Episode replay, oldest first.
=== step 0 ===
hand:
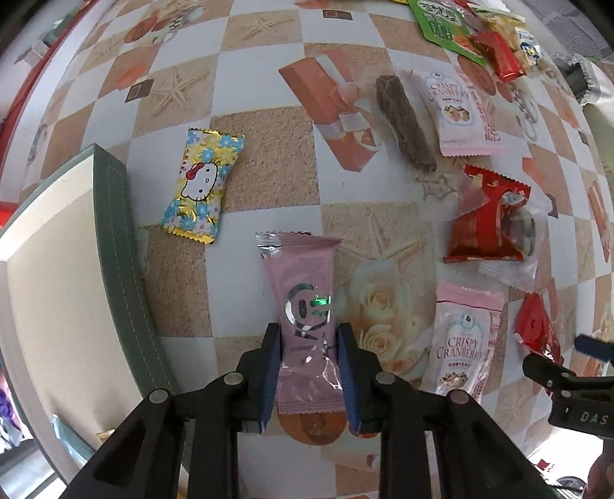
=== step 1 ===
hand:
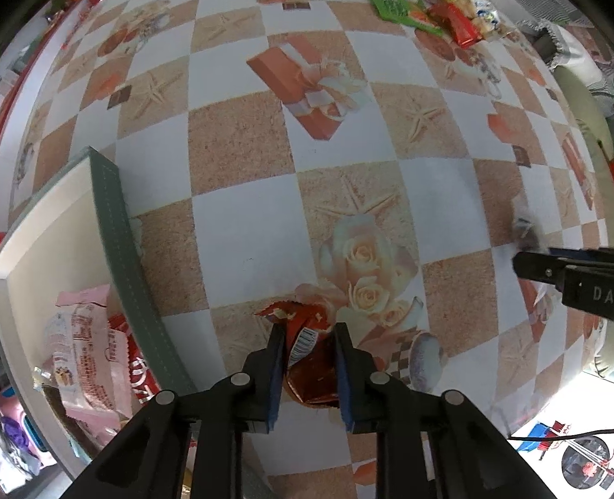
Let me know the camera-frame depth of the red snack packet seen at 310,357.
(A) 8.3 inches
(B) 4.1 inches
(B)
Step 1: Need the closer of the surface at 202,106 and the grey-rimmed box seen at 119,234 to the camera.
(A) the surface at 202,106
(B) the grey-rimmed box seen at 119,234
(B)
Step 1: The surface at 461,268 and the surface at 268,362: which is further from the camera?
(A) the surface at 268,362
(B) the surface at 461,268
(B)
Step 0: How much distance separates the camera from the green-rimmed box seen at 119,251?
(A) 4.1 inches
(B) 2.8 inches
(A)
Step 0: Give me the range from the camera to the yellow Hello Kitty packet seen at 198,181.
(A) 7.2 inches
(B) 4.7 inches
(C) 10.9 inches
(B)
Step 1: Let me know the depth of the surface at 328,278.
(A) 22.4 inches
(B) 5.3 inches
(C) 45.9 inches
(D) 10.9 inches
(B)
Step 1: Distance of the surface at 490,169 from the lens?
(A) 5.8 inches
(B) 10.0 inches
(A)
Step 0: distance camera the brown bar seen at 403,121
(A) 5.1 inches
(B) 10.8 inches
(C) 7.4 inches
(A)
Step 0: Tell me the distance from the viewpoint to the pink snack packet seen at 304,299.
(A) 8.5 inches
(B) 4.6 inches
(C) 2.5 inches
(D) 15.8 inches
(B)
